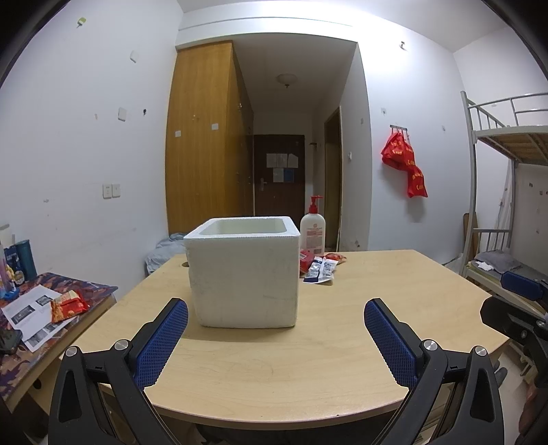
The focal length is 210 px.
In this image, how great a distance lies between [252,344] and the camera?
0.296 metres

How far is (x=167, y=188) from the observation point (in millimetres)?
1761

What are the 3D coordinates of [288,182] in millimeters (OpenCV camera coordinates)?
(279, -1155, 4258)

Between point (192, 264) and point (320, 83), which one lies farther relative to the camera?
point (320, 83)

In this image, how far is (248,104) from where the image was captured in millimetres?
3099

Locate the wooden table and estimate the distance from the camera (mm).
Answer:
(308, 349), 284 mm

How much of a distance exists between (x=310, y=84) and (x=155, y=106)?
2.265 m

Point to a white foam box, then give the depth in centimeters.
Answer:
(244, 274), 31.0 centimeters

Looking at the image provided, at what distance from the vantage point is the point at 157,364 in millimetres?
67

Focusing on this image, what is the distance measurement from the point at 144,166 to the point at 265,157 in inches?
121.93

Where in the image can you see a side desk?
[70, 338]

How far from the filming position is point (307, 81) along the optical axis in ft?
7.971

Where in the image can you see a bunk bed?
(513, 200)

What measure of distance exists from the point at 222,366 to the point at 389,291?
399 millimetres

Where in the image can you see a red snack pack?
(68, 304)

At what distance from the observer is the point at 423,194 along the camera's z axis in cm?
160.2

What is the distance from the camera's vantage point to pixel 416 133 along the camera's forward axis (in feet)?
5.051

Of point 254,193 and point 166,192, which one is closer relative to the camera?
point 166,192

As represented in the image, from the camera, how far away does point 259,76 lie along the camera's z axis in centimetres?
232.2

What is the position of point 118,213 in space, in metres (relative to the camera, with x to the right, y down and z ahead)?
(-1.029, -0.165, 1.102)

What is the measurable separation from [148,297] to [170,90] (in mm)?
2075

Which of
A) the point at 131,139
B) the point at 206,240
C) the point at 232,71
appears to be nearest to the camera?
the point at 206,240
